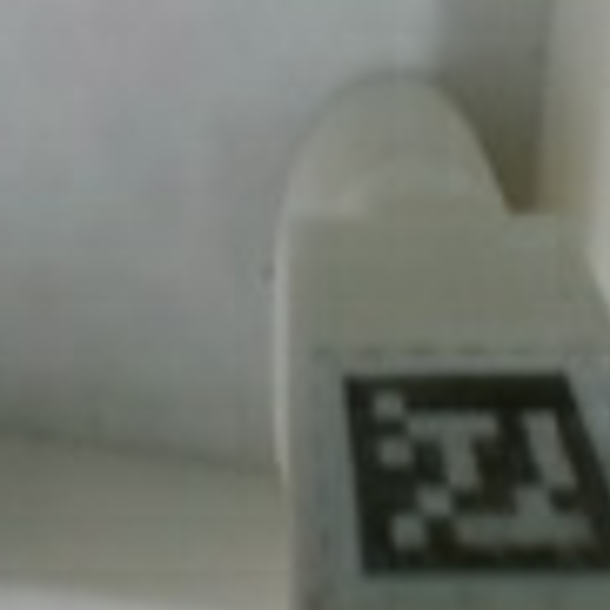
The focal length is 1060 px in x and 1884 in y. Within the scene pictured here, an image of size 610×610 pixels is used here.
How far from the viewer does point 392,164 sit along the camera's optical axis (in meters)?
0.123

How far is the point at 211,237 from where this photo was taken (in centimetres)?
14.8

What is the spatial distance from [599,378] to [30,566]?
0.240 feet

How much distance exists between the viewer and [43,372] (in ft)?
0.494

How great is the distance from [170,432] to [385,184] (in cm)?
4.7

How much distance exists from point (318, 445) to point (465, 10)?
6.7cm

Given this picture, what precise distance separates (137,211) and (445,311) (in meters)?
0.059

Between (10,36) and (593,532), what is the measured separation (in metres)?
0.093

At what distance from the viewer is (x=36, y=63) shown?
143 mm

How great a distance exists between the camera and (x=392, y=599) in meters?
0.074

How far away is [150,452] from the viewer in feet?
0.501

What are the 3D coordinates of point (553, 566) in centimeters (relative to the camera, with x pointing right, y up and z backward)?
(1.8, -1.1, -7.6)

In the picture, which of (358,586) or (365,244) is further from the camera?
(365,244)

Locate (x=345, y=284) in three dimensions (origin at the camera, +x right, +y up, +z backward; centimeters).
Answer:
(0.4, 0.1, -10.5)

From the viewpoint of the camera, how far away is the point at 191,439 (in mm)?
153

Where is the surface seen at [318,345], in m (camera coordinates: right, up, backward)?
(0.001, -0.002, -0.098)

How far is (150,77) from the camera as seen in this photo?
14.3cm

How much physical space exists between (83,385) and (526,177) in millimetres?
65

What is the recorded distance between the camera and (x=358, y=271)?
0.351 ft
